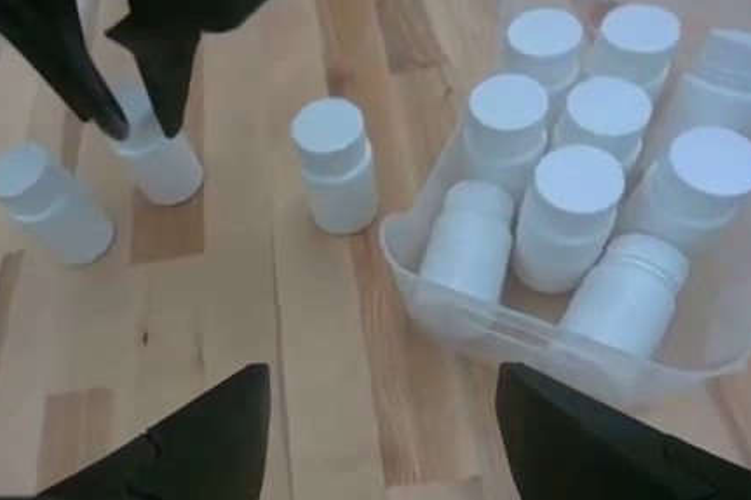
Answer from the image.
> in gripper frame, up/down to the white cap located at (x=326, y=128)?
Moving 32 millimetres up aligns it.
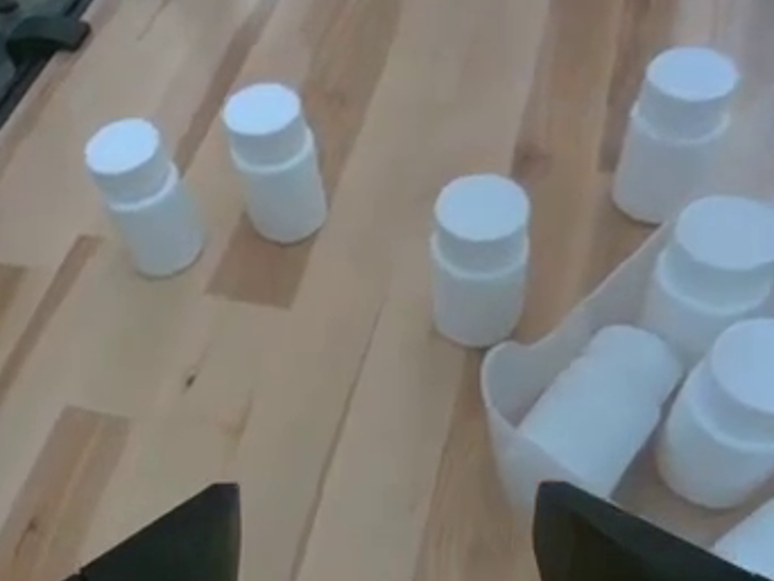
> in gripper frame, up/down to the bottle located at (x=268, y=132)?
Moving 46 millimetres up aligns it.
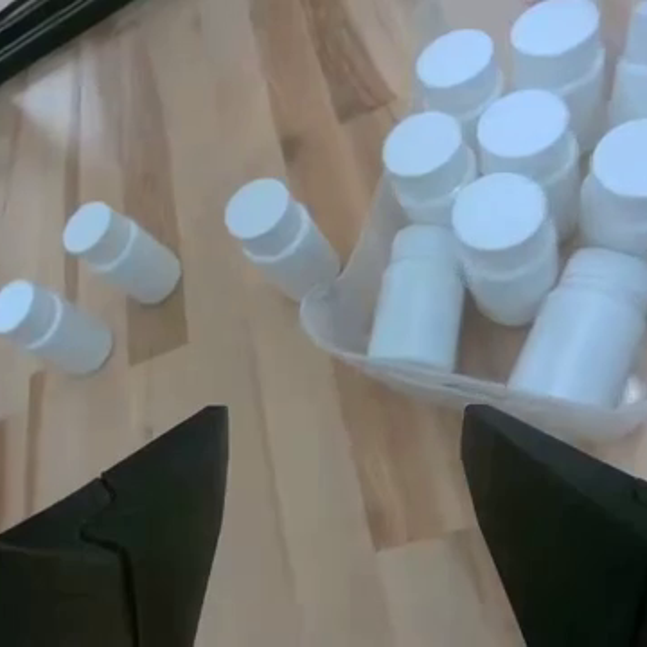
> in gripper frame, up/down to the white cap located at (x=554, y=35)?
Moving 86 millimetres up aligns it.
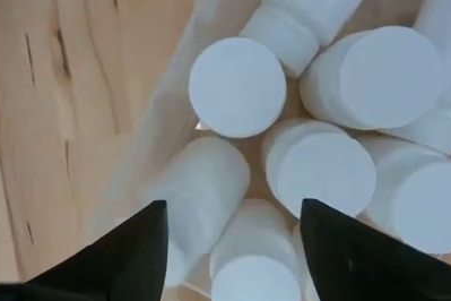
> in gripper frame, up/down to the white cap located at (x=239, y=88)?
Moving 31 millimetres up aligns it.
